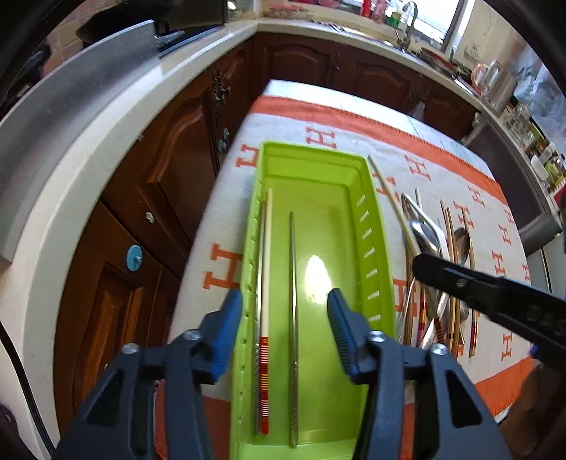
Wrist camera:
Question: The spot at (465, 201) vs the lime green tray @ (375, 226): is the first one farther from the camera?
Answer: Yes

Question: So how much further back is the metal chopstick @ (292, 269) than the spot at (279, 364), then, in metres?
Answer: 0.039 metres

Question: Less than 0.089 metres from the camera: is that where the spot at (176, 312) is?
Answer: No

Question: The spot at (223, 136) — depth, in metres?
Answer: 0.573 metres

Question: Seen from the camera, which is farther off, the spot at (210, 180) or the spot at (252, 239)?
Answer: The spot at (210, 180)

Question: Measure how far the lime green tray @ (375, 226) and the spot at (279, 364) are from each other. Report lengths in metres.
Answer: 0.150 metres

